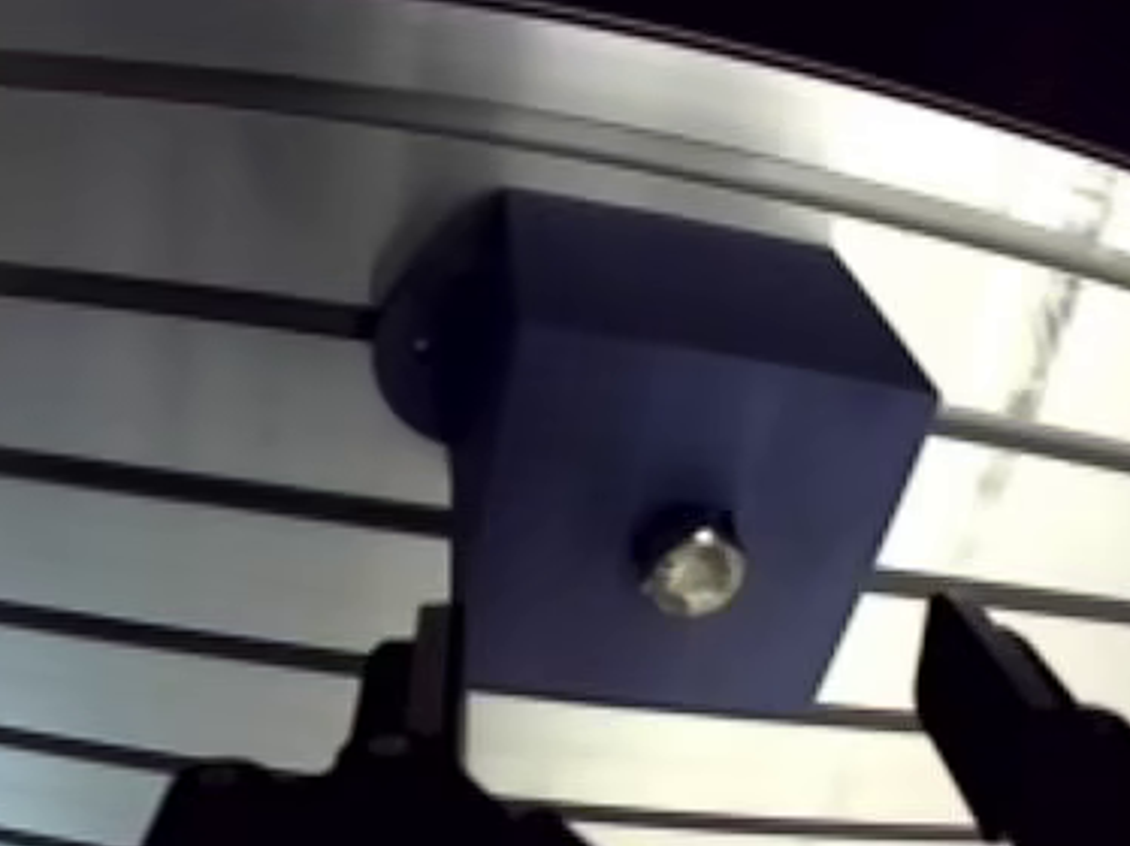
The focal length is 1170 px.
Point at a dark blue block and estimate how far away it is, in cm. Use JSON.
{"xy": [648, 361], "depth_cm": 18.5}
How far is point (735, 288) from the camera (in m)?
0.21
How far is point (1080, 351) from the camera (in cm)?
26.1
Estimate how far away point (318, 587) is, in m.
0.30
